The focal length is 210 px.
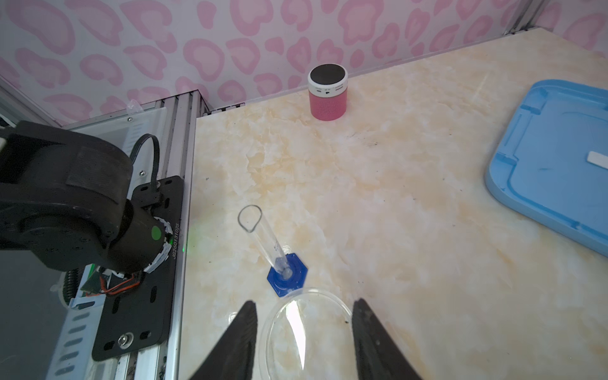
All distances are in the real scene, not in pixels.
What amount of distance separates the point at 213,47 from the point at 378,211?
40.2 centimetres

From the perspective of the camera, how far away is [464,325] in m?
0.192

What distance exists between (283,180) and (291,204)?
0.040 m

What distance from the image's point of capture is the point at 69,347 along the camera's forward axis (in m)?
0.217

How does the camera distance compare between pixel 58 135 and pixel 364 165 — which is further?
pixel 364 165

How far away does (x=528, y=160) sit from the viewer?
0.264 metres

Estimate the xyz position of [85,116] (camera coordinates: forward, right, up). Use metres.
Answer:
(0.432, -0.442, 0.141)

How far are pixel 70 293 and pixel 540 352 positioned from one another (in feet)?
1.553

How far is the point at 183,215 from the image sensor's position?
28.7 cm

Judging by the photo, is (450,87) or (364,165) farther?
(450,87)

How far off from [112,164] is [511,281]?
373 mm

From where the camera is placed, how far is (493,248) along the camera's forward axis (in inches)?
8.74

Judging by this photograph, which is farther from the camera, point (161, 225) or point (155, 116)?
point (155, 116)

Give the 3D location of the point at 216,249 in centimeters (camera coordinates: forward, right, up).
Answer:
(25.8, -10.5, -6.7)

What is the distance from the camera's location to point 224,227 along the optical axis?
27.2 centimetres

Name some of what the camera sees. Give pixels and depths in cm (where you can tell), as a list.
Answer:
- clear round dish (306, 335)
- tiny blue-based cylinder (286, 275): 22.1 cm
- black lid (328, 75): 32.2 cm

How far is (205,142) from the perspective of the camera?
1.184 ft

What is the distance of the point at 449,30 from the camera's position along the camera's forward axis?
47.2cm
